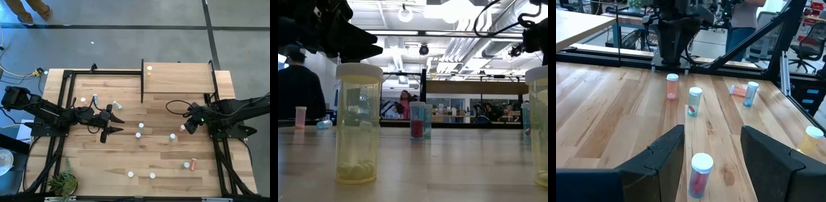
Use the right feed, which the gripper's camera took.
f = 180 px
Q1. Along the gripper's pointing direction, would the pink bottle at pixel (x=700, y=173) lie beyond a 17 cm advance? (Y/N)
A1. N

